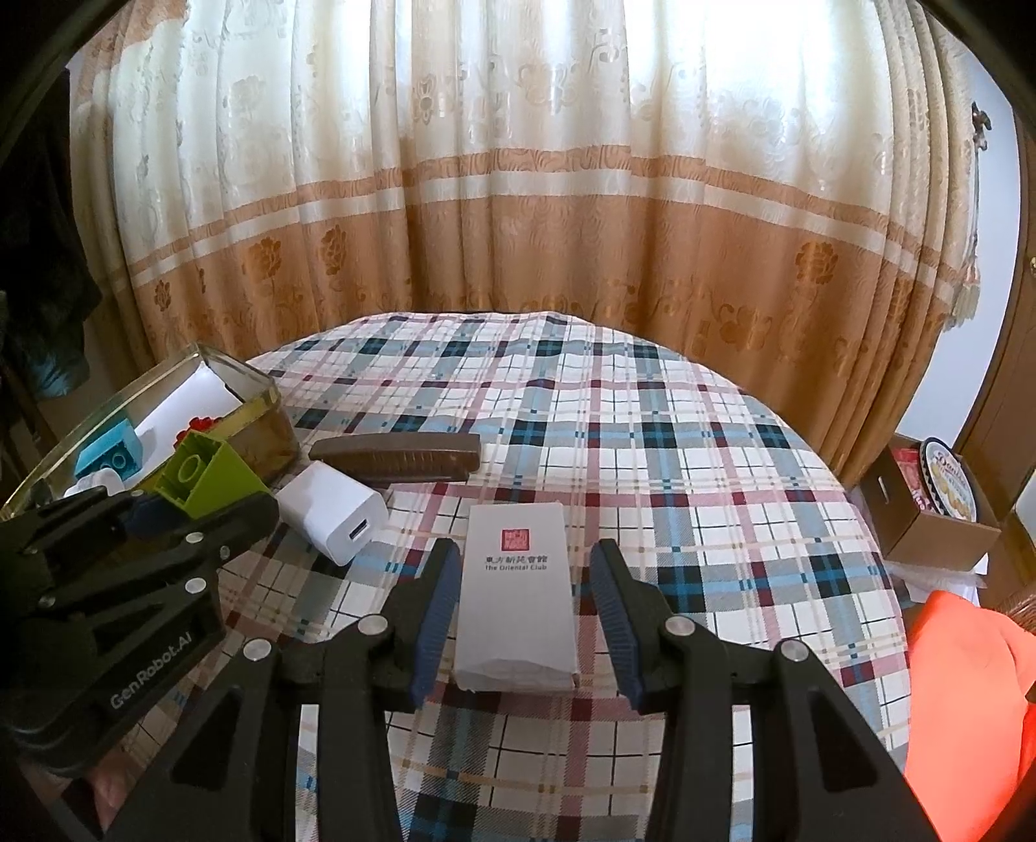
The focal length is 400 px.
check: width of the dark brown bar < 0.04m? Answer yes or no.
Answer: yes
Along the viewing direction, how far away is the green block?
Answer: about 0.109m
